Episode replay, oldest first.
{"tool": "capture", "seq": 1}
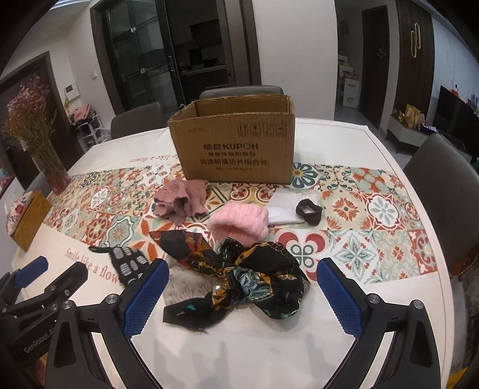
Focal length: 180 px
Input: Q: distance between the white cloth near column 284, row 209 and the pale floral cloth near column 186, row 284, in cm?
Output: 20.3
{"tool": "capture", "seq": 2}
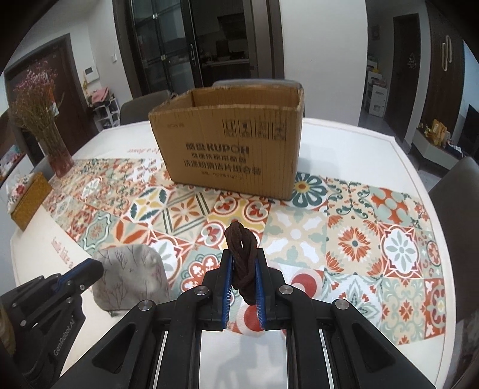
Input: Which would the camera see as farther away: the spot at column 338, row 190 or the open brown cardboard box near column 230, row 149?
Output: spot at column 338, row 190
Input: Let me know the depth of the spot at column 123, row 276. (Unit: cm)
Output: 14.8
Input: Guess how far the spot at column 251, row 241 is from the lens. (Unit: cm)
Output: 11.4
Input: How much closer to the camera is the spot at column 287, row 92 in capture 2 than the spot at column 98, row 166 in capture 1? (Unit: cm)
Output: 31.0
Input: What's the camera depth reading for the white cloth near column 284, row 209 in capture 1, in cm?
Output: 31.9
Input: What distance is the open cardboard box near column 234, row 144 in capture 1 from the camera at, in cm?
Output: 31.2
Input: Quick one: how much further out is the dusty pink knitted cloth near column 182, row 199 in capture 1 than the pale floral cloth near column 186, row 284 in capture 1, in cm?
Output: 8.6
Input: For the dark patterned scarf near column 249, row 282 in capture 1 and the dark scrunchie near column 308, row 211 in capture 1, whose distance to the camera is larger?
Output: dark scrunchie
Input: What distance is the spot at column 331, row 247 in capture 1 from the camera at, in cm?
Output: 26.0
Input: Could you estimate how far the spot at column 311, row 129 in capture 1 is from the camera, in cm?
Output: 54.0
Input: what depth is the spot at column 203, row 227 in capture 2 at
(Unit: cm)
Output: 27.3
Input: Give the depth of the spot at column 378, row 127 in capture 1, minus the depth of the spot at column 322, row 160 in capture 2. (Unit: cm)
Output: 166.7
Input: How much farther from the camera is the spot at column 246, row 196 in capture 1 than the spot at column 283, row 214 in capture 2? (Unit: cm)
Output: 8.3
